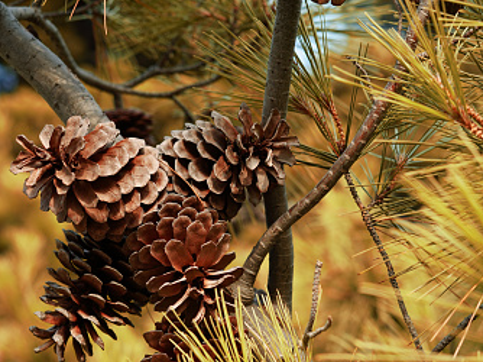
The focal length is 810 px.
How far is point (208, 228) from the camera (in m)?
0.43
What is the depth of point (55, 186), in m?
0.43
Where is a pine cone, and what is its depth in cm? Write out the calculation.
Position in the image: (91, 177)
Opposite edges: (18, 155), (161, 197)
Span in pixels = sqrt((161 - 18)**2 + (197 - 155)**2) = 149 px
Real span ~ 8.0 cm
Distance from the camera = focal length * real span / span in pixels = 810 * 8.0 / 149 = 43.5 cm
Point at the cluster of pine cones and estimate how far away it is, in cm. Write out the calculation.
Position in the image: (146, 222)
Opposite edges: (42, 349), (242, 106)
Span in pixels = sqrt((242 - 42)**2 + (349 - 106)**2) = 315 px
Real span ~ 17.1 cm
Distance from the camera = focal length * real span / span in pixels = 810 * 17.1 / 315 = 44.0 cm
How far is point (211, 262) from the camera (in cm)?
43.2
